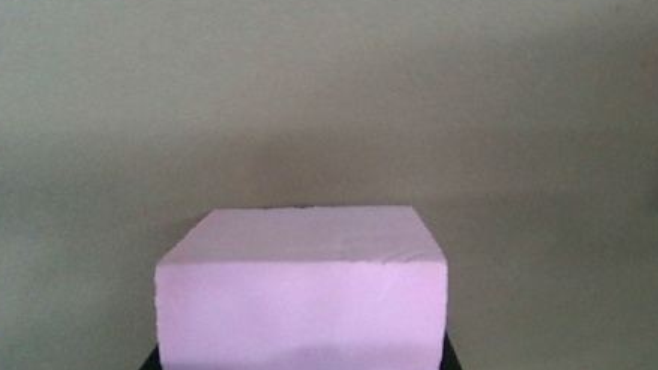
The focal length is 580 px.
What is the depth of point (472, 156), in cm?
17.4
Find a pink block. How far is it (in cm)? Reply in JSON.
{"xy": [302, 316], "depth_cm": 12.5}
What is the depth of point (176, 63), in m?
0.163
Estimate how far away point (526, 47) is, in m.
0.166
